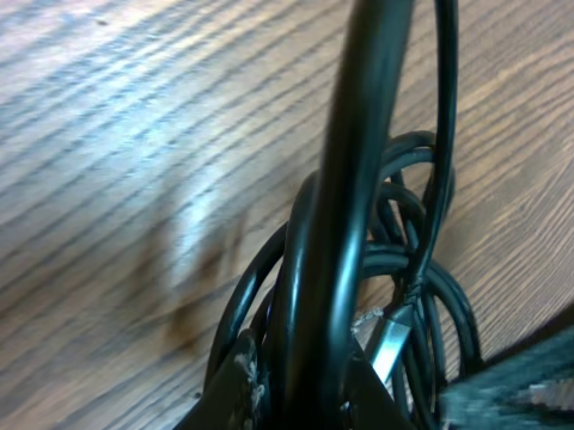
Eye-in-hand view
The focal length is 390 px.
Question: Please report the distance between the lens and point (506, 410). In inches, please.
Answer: 4.7 in

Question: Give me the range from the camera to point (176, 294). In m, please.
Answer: 0.144 m

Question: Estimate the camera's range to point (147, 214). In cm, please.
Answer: 14.1 cm

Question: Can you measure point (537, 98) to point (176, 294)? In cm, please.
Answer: 23.2 cm

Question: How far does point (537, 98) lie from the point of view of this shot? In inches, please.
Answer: 8.9 in

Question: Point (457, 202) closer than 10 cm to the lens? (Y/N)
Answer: N

